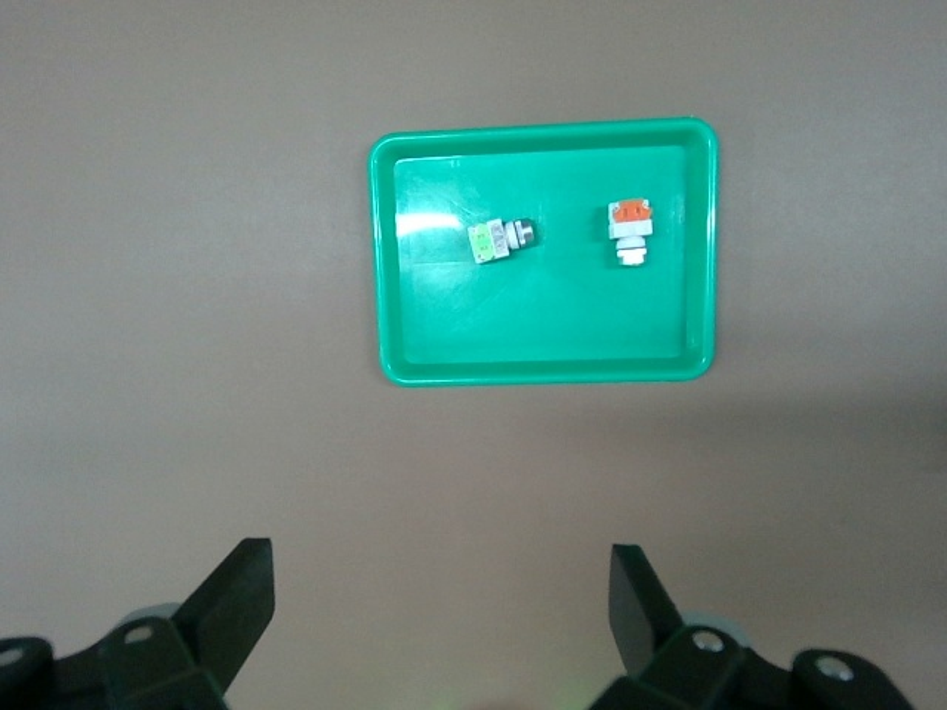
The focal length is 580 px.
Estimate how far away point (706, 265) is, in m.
0.558
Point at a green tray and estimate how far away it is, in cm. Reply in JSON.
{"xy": [557, 311], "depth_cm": 59.7}
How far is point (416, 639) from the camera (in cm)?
66.6
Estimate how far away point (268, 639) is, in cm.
67.8
